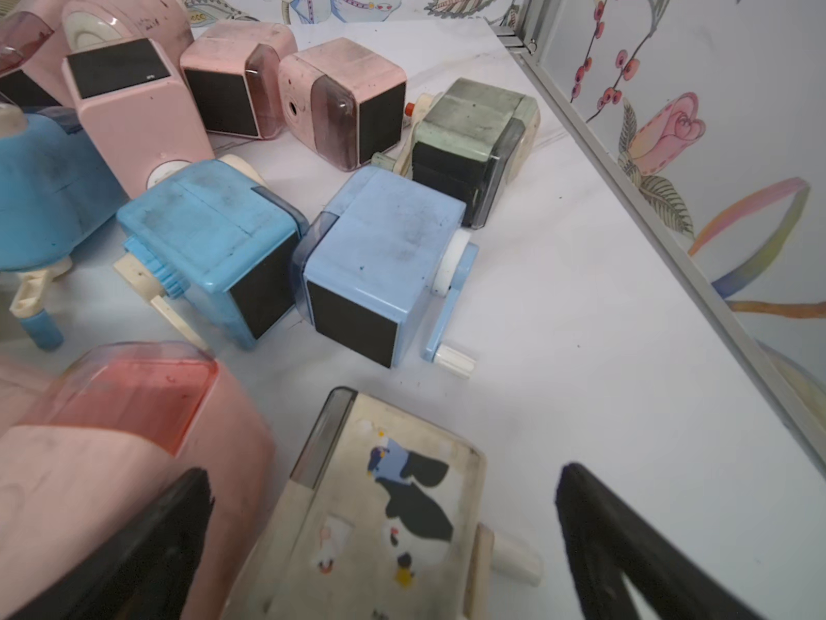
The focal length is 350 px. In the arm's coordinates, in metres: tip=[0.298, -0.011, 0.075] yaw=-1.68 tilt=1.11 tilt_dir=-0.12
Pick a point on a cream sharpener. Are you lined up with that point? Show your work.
Cream sharpener: pixel (377, 510)
Going straight down, the gripper lands at: (378, 504)
Offset right in the picture ≈ -0.001 m
Offset up in the picture ≈ -0.002 m
Picture right, in the arm's axes = (cos(yaw), sin(yaw)) = (cos(-1.68), sin(-1.68)) = (-0.109, -0.994)
Picture up, in the arm's axes = (-sin(yaw), cos(yaw)) = (0.994, -0.109)
Move = offset right × picture right + offset up × picture up = -0.001 × (-0.109, -0.994) + (-0.002) × (0.994, -0.109) = (-0.002, 0.001) m
Goal = tip + move = (0.298, -0.011) + (-0.002, 0.001) = (0.296, -0.010) m
Distance to move = √((-0.002)² + 0.001²) = 0.002 m
Lined up (within 0.02 m)? 0.002 < 0.02, so yes
